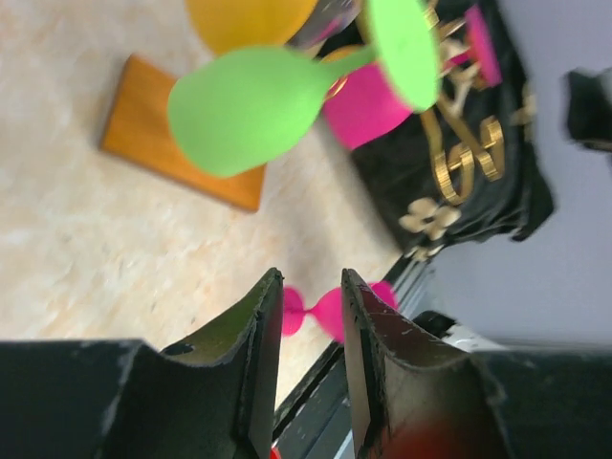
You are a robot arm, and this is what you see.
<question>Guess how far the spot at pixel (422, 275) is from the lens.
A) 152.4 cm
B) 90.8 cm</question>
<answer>B)</answer>
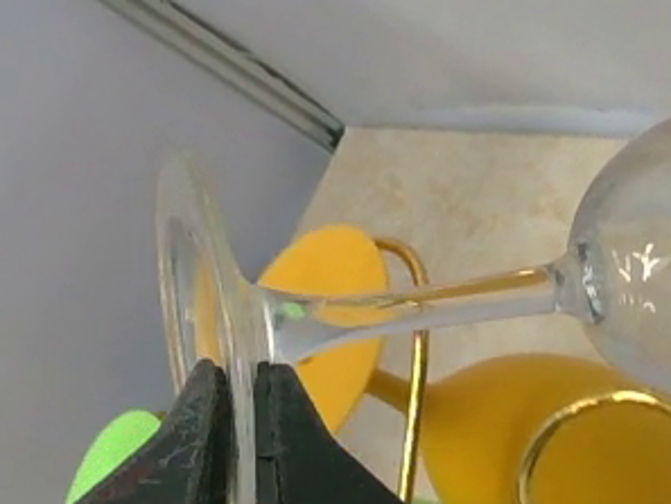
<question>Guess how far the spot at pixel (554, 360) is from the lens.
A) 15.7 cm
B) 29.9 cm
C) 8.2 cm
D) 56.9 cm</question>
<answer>B)</answer>
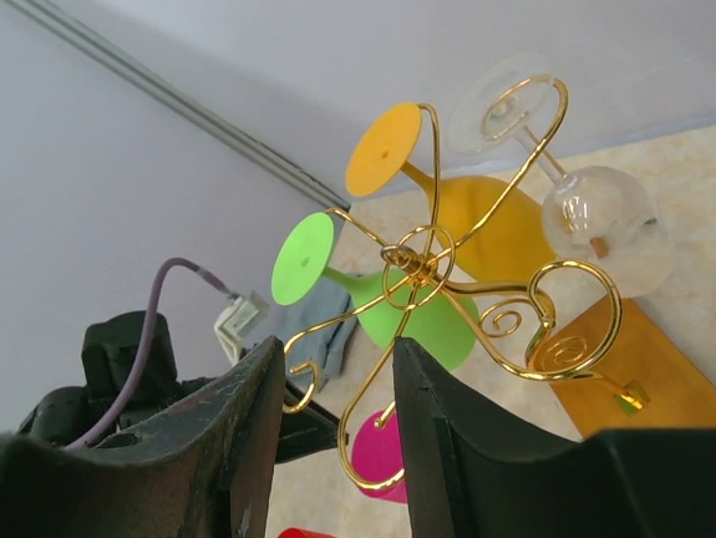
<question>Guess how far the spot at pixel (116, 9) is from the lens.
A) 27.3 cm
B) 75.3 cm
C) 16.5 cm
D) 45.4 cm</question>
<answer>B)</answer>
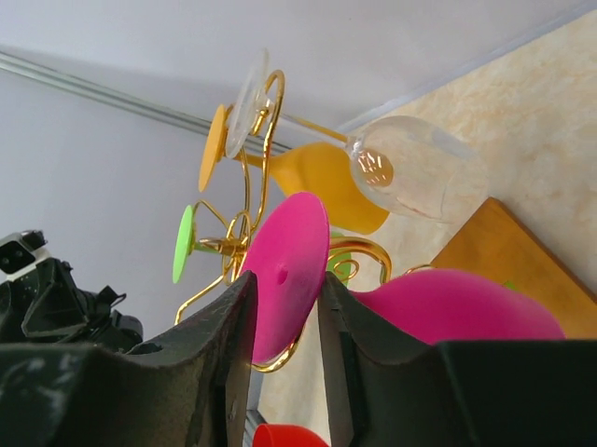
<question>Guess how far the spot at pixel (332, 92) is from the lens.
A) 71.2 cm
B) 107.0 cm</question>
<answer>A)</answer>
